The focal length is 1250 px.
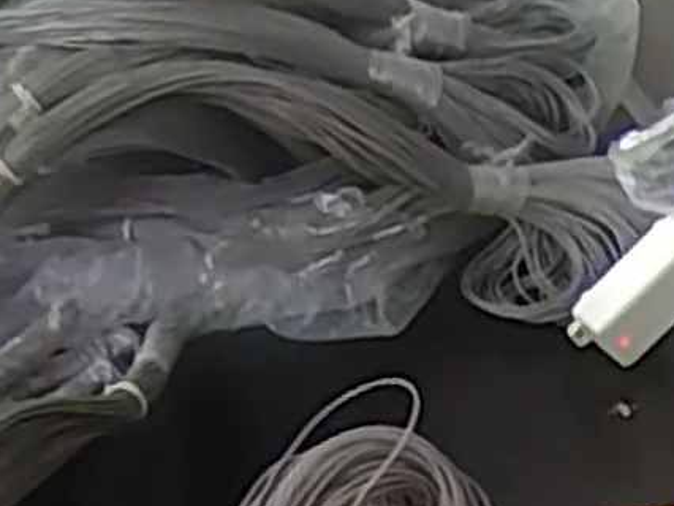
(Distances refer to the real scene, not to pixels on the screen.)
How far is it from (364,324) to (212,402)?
10.3 cm

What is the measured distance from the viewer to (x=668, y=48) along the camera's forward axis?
106.8cm

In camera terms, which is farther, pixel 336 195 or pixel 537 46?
pixel 537 46

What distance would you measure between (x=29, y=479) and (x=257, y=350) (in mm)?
204

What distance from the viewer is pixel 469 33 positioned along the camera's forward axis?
32.51 inches

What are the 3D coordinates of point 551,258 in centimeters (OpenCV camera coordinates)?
(13.1, 0.4, 77.9)

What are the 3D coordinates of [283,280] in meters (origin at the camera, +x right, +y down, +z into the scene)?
(-0.032, 0.017, 0.750)

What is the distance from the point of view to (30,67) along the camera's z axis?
2.336 feet

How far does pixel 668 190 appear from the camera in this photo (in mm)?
701

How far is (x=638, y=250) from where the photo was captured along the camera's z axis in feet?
2.327

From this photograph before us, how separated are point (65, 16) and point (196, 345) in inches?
8.24

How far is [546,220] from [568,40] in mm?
138

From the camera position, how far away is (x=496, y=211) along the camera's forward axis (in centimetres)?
75.9

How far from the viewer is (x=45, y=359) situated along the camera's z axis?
691 mm

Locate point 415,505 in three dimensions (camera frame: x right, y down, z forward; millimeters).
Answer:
(31, 101, 502)

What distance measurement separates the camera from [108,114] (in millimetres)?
678

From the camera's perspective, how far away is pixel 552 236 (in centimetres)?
77.6

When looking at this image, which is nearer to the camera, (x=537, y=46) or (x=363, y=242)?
(x=363, y=242)

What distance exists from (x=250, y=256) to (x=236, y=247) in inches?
0.42

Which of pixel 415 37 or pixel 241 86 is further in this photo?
pixel 415 37

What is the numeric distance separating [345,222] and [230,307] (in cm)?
8.9
